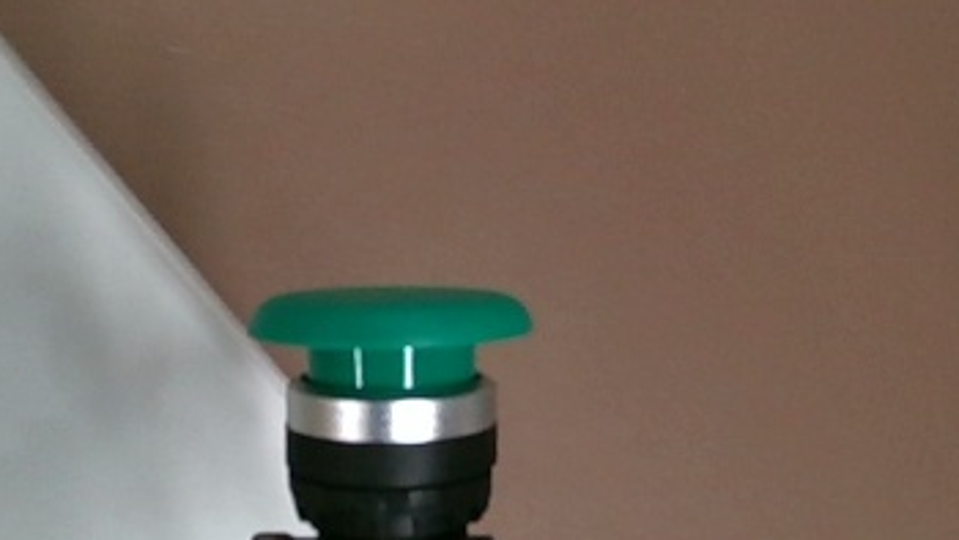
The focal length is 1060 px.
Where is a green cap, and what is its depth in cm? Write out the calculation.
Location: (376, 341)
Edge pixels: (264, 342), (494, 342)
Apparent size = 494 - 264 = 230 px
Physical size ~ 3.1 cm
Depth = focal length * physical size / apparent size = 1060 * 3.1 / 230 = 14.3 cm
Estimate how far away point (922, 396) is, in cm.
41.5
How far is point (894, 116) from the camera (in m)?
0.42
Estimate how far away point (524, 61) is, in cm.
39.2
